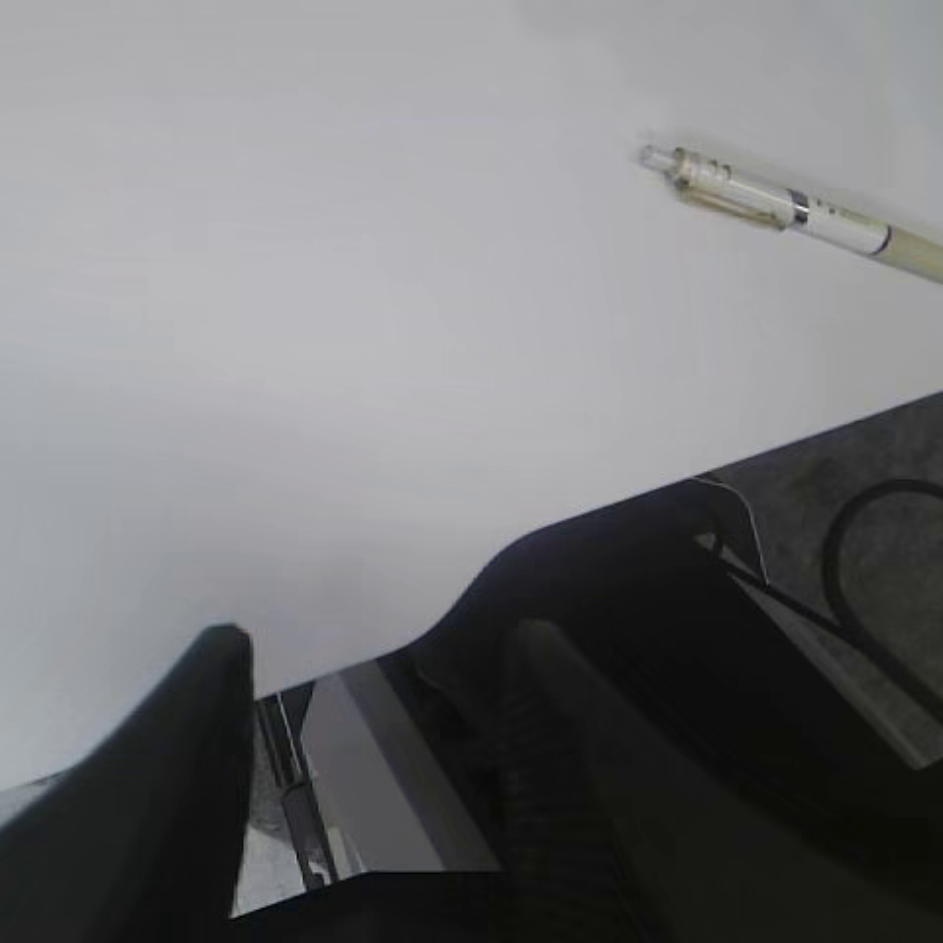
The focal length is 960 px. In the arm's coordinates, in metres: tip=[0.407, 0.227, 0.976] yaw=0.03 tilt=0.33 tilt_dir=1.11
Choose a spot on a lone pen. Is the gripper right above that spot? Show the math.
Lone pen: pixel (814, 215)
Where the gripper would land: (273, 489)
Gap right in the picture: about 0.191 m
Gap up in the picture: about 0.096 m
Picture right, in the arm's axes = (cos(yaw), sin(yaw)) = (cos(0.03), sin(0.03)) = (1.000, 0.030)
Picture up, in the arm's axes = (-sin(yaw), cos(yaw)) = (-0.030, 1.000)
Move = gap right * picture right + gap up * picture up = 0.191 * (1.000, 0.030) + 0.096 * (-0.030, 1.000) = (0.188, 0.102) m
Goal = tip + move = (0.407, 0.227) + (0.188, 0.102) = (0.595, 0.329) m
Distance to move = sqrt(0.188^2 + 0.102^2) = 0.214 m
Lined up (within 0.02 m)? 0.214 >= 0.02, so no
